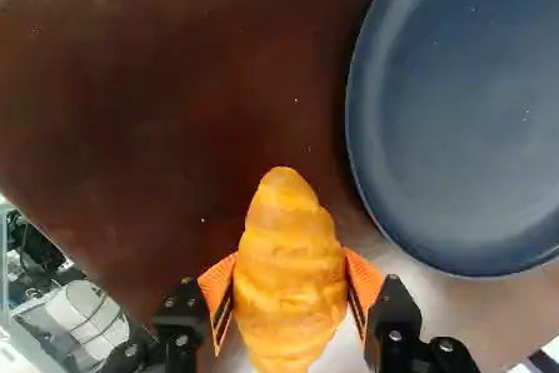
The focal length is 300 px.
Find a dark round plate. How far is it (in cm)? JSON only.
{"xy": [503, 84], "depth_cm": 22.1}
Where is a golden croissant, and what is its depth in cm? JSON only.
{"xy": [289, 279], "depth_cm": 15.1}
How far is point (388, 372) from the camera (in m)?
0.109
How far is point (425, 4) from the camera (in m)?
0.194
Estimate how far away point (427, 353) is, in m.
0.121
